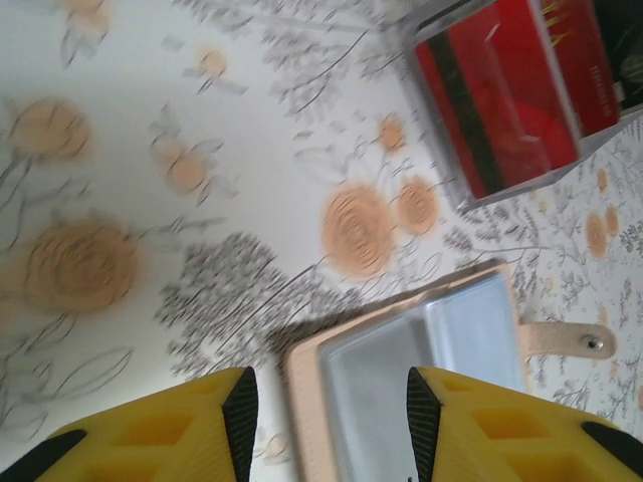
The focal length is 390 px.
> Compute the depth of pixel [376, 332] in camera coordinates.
About 6.7 in.
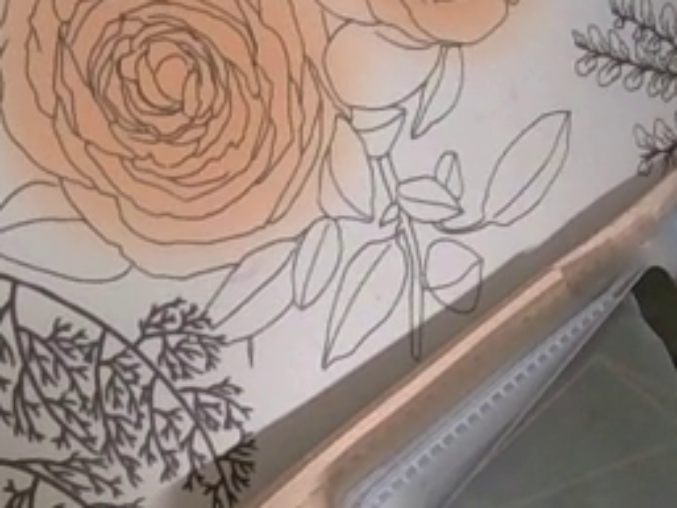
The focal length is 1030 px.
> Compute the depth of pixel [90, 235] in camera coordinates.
About 4.2 in.
